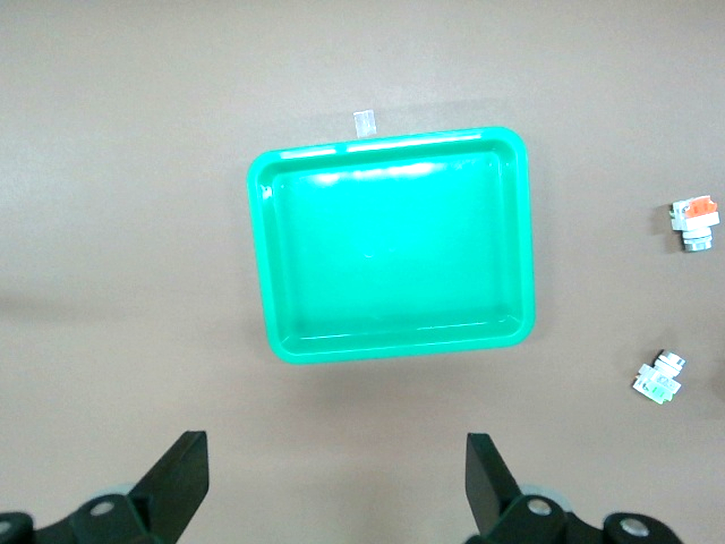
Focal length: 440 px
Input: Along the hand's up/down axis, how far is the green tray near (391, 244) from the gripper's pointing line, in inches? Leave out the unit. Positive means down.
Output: -2.7
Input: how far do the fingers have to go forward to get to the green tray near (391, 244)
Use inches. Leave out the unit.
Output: 16.0
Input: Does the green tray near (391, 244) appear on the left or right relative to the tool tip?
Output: right
